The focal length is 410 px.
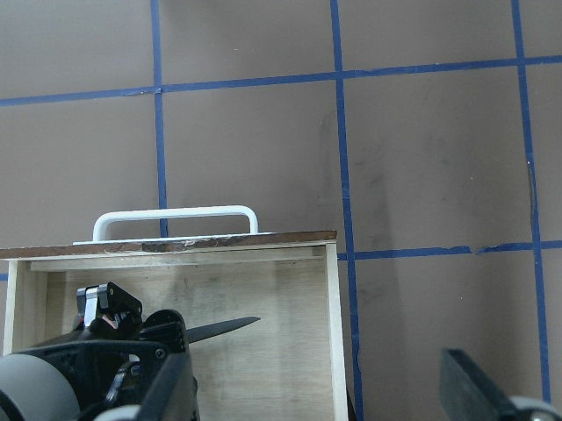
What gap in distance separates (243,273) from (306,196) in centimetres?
15.2

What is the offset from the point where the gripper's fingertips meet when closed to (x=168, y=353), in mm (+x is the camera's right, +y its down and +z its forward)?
(-82, 27, 84)

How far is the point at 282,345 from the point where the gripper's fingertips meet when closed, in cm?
26.6

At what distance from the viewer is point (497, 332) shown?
0.52 metres

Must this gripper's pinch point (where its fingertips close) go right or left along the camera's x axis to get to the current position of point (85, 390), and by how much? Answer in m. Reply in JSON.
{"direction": "left", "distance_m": 0.126}

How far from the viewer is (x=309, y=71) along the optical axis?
53.9 cm

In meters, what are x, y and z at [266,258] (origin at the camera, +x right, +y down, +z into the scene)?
(-0.020, 0.050, 0.405)

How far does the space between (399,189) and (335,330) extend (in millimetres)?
225

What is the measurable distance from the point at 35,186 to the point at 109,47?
0.21m

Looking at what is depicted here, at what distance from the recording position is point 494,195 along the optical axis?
52.3cm

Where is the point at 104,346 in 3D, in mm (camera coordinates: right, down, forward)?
(-107, 81, 238)

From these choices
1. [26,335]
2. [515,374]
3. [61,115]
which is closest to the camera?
[26,335]

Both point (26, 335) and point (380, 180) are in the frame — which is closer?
point (26, 335)

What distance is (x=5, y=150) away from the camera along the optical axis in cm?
55.4

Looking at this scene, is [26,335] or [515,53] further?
[515,53]

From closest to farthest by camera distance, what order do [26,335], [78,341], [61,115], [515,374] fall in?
[78,341]
[26,335]
[515,374]
[61,115]

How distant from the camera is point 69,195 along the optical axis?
0.55 metres

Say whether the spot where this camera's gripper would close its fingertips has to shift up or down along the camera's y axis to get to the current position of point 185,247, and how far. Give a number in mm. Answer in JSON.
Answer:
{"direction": "up", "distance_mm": 23}

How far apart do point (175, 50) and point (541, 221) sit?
53.1 cm

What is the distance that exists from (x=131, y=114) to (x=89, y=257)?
230mm

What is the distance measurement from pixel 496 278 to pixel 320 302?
0.25m

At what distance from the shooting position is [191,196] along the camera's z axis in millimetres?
541

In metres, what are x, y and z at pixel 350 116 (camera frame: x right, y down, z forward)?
(0.085, -0.121, 0.535)

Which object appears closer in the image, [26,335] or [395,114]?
[26,335]

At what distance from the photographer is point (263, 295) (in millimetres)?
424

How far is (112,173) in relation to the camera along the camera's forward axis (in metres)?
0.55

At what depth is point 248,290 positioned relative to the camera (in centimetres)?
42.6
